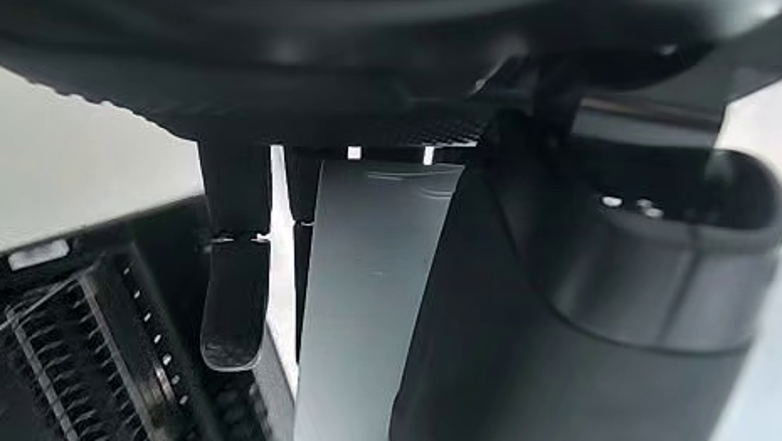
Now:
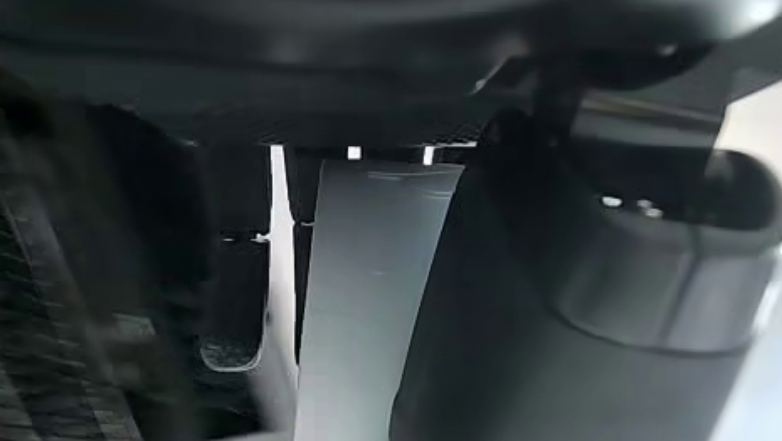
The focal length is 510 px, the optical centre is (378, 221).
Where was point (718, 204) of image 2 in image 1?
on the gripper
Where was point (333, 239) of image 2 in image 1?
moved
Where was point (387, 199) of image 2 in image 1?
moved
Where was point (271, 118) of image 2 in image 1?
on the gripper
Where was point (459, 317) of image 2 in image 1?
on the gripper
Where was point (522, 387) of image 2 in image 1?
on the gripper
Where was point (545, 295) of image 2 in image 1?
on the gripper
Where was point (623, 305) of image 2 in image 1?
on the gripper
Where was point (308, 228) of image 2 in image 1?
on the gripper
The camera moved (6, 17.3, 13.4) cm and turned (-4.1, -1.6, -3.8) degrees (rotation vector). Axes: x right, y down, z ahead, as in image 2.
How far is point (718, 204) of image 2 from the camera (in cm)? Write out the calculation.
Same point in image 1: it moves with the camera, so can't triangulate
Depth ≈ 5.8 cm
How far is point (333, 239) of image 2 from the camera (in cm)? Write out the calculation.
Same point in image 1: it moved, so can't triangulate
Depth ≈ 11.0 cm
